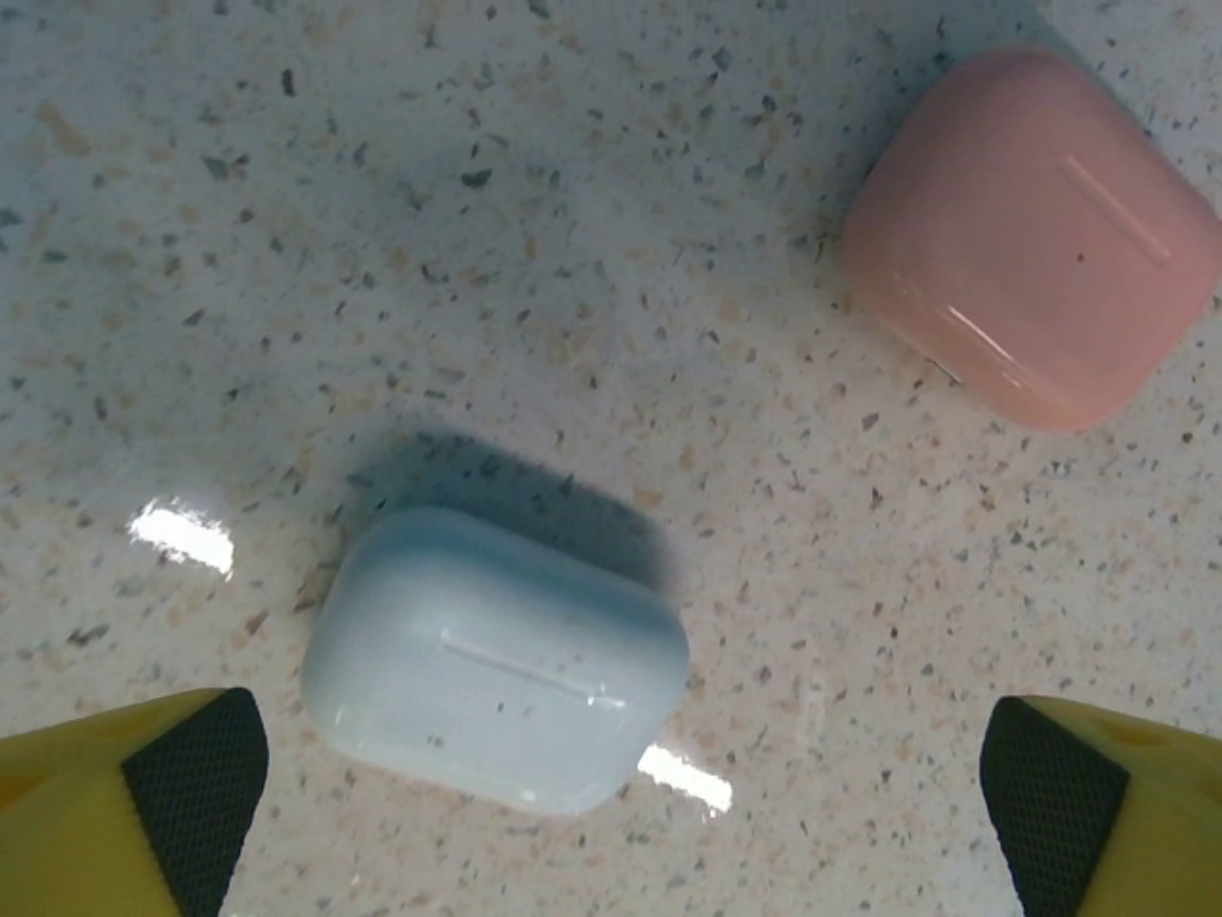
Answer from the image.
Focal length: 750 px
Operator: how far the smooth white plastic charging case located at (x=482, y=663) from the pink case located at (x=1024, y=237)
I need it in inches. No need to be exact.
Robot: Approximately 4 inches
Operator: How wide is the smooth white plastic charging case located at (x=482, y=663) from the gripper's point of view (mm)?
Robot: Approximately 59 millimetres
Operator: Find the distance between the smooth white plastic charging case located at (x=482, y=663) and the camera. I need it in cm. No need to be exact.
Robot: Approximately 12 centimetres
